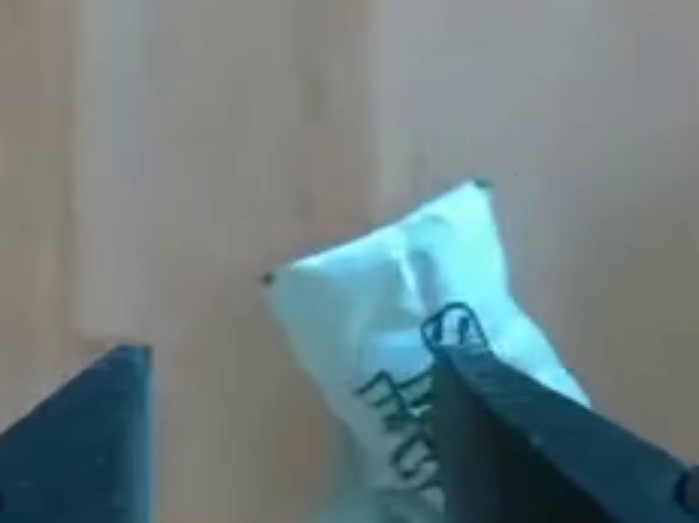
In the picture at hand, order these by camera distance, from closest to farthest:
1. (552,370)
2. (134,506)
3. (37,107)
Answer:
(134,506)
(552,370)
(37,107)

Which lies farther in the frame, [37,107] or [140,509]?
[37,107]

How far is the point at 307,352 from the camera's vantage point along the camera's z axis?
11.7 centimetres

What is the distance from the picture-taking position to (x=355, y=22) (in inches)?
5.09

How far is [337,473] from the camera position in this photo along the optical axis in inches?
4.80

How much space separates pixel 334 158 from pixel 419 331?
0.03 metres

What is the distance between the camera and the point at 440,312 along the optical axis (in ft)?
0.38

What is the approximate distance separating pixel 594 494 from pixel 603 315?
0.05m

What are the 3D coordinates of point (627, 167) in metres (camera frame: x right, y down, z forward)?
(0.032, -0.011, 0.121)

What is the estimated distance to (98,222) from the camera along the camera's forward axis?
5.47 inches

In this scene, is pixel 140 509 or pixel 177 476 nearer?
pixel 140 509

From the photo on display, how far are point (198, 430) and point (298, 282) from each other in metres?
0.03

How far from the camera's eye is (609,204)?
0.398ft

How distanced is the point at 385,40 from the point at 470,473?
5.7 cm

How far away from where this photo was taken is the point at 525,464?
8.7cm

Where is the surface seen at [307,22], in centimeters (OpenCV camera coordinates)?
(-0.6, -3.2, 13.1)

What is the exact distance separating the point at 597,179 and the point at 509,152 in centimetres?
1.1

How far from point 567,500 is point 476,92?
0.06 m

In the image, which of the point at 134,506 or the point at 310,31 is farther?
the point at 310,31

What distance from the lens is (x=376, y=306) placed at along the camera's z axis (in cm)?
11.7

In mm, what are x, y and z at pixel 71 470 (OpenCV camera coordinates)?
(-21, 16, 74)

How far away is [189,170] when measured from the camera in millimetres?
135

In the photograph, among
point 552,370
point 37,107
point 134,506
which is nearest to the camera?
point 134,506
